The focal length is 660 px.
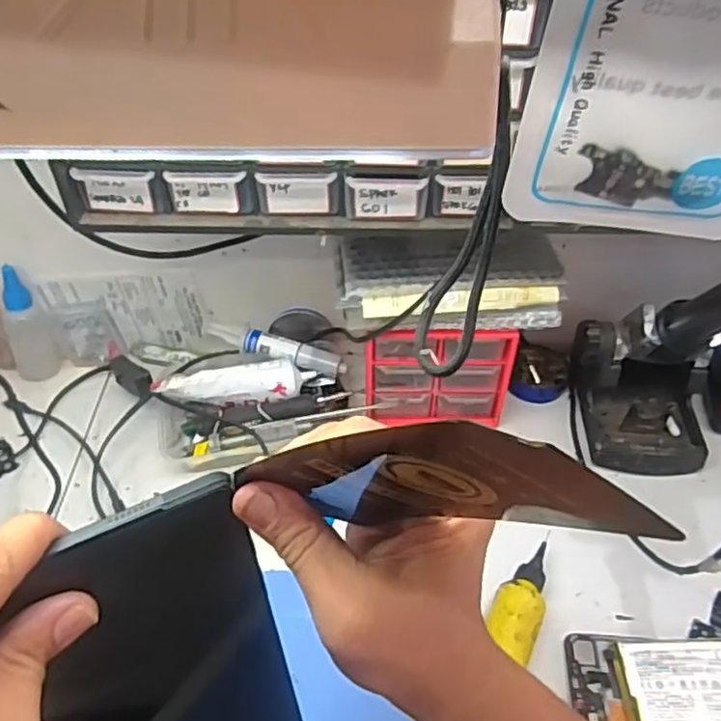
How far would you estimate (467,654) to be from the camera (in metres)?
0.256

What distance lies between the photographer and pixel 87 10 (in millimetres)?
158

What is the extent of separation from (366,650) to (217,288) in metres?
0.435

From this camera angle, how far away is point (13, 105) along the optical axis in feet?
0.548

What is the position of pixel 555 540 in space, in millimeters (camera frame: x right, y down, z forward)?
(154, 142, 515)

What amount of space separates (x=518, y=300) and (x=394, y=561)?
29.2 centimetres

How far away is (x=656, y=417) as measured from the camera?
588mm

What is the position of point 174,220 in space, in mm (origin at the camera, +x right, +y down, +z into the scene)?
(-119, -90, 426)

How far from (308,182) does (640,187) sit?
0.248 m

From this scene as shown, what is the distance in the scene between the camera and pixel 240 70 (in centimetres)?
16.2

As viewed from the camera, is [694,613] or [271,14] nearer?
[271,14]

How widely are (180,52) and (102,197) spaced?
283 millimetres

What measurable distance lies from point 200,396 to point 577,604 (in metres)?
0.346

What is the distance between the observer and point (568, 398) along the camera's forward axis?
24.55 inches

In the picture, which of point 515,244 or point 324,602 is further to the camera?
point 515,244

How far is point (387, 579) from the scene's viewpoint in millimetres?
244

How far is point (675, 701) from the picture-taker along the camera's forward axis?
42.5cm

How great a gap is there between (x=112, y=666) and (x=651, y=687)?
38.9 centimetres

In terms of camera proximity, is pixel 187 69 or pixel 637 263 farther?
pixel 637 263

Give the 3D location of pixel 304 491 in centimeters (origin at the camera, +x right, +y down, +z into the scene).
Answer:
(-2.2, 5.3, 26.8)

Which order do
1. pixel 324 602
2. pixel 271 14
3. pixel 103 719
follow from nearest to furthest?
pixel 271 14
pixel 324 602
pixel 103 719

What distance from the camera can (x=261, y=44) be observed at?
0.160 metres

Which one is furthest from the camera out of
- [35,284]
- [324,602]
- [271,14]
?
[35,284]
